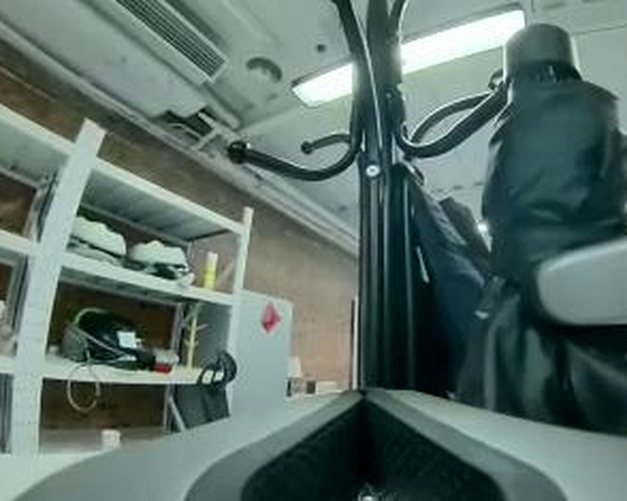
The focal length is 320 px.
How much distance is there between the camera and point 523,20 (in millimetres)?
998

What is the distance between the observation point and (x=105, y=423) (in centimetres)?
163.2

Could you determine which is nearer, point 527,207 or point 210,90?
point 527,207

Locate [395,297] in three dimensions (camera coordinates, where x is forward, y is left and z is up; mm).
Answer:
(220, -57, -33)

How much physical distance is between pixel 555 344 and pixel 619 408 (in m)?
0.030

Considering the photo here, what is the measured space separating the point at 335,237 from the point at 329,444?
3681 millimetres

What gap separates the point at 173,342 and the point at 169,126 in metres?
1.468

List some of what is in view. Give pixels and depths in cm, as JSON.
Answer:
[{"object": "coat rack", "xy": [376, 120], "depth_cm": 26.2}]

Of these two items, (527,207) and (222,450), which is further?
(527,207)

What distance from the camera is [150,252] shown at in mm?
1531

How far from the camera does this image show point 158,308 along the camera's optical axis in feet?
6.649

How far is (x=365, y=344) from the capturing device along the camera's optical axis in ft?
0.728

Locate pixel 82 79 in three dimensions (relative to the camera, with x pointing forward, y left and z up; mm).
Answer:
(1593, 1403, 983)

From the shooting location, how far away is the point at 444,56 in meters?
1.274

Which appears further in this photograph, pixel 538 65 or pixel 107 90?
pixel 107 90

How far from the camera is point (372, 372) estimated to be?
211 mm

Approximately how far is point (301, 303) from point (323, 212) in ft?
3.165

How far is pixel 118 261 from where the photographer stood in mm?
1353
